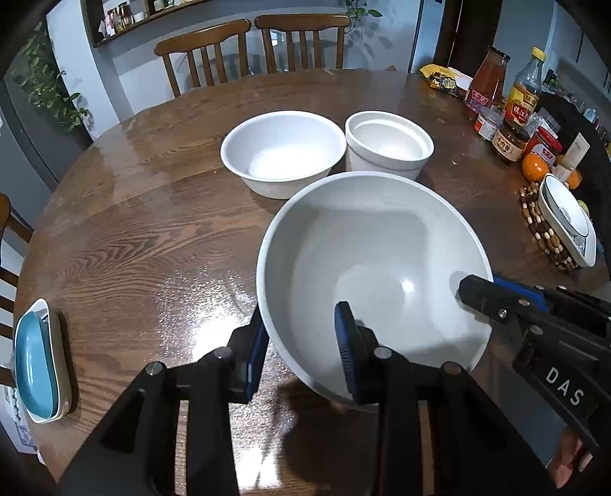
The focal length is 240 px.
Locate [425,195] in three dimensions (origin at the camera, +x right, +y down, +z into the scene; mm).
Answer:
(81, -36, 142)

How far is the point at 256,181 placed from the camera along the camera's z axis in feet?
0.573

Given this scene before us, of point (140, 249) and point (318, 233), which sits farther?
point (140, 249)

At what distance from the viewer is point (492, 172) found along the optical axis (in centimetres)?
26.0

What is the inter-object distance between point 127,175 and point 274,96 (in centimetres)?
27.5

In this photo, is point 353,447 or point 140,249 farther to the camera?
point 140,249

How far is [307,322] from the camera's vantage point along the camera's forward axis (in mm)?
135

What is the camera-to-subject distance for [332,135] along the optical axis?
0.690 ft

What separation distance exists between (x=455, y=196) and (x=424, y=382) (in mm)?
238

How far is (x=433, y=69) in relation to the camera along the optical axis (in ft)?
1.242

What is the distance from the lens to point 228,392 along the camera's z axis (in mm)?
64

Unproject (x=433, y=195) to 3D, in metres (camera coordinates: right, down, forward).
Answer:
(0.085, -0.036, 0.139)

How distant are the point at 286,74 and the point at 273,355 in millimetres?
525

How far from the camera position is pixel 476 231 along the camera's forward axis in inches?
8.11

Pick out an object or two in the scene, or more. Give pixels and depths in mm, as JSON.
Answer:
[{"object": "glossy table", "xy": [125, 244], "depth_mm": 199}, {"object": "large bowl", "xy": [376, 267], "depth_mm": 167}]

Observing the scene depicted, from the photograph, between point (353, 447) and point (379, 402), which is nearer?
point (379, 402)

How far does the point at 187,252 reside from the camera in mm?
194

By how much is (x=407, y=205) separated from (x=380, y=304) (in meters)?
0.072
